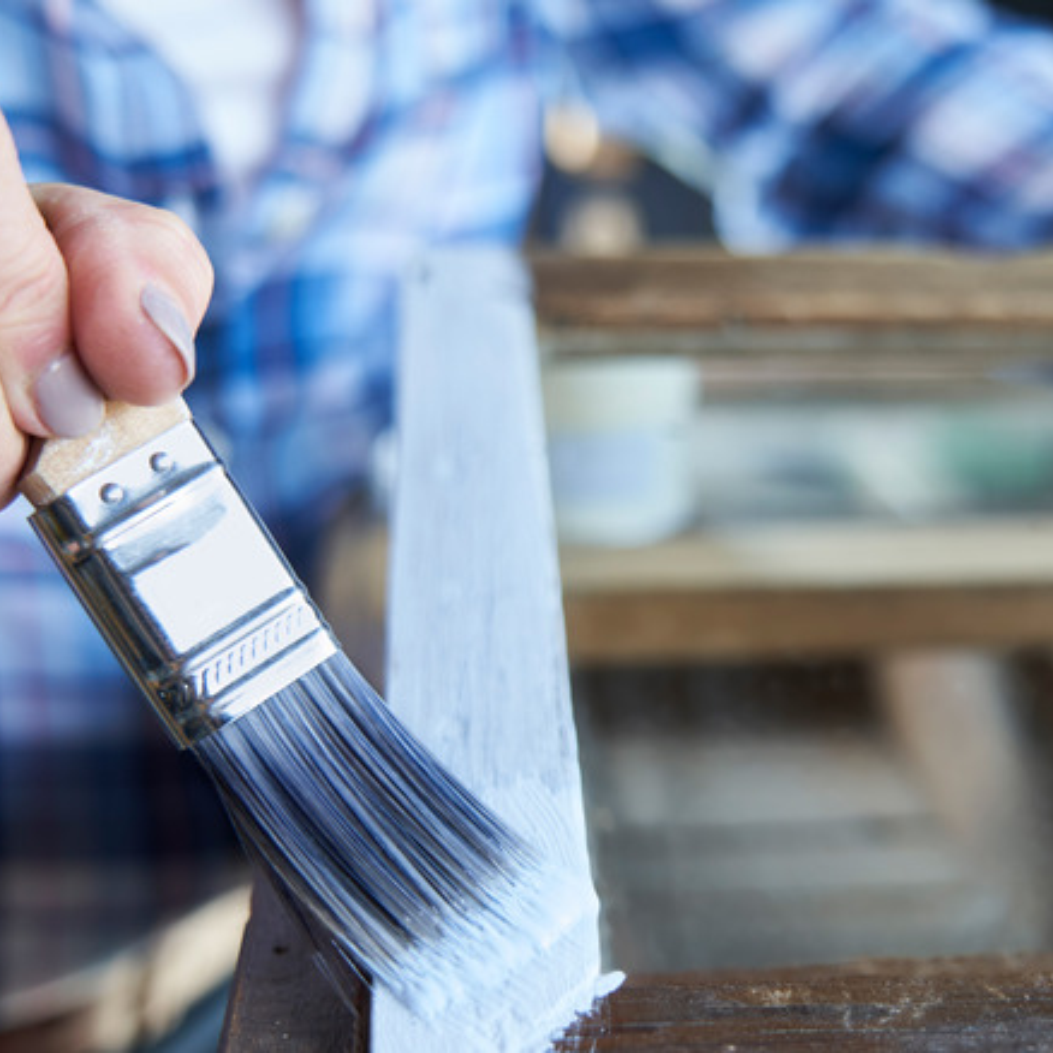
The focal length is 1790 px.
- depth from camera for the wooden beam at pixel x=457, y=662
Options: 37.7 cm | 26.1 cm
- 37.7 cm
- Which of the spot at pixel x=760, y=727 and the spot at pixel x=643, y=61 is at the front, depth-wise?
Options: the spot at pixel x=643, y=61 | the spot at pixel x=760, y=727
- the spot at pixel x=760, y=727
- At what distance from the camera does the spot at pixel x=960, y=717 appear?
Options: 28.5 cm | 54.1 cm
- 54.1 cm
